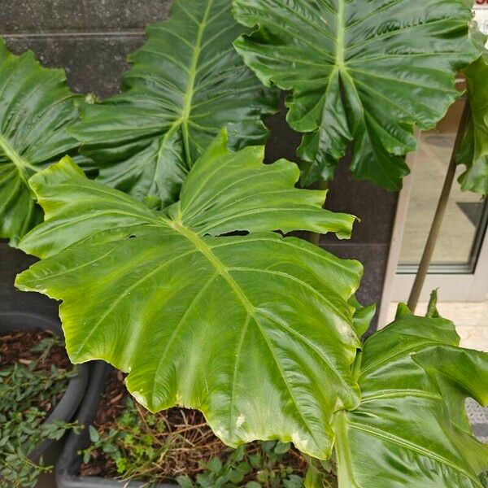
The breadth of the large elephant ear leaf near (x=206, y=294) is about 0.52 m.
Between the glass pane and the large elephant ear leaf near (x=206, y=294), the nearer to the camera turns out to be the large elephant ear leaf.
